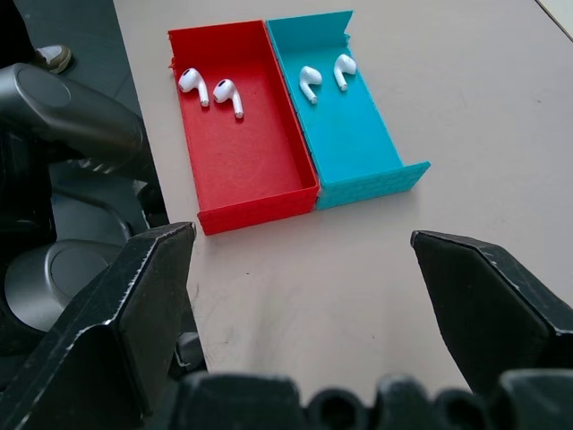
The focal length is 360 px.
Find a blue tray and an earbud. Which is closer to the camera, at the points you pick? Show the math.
Blue tray: at (359, 165), depth ≈ 25.1 cm
Earbud: at (345, 64), depth ≈ 28.0 cm
Compare the depths: 25.1 < 28.0
Closer to the camera: blue tray
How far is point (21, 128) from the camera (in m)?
0.381
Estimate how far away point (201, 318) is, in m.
0.205
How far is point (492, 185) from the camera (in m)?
0.254
